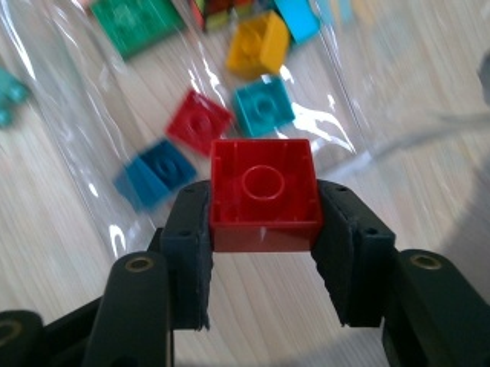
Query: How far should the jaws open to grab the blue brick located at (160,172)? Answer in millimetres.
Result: Roughly 28 millimetres.
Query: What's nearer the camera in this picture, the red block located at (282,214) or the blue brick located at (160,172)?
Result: The red block.
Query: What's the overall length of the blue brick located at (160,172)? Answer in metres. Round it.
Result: Roughly 0.04 metres.
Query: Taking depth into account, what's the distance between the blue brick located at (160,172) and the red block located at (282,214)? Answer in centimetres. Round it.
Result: Roughly 11 centimetres.
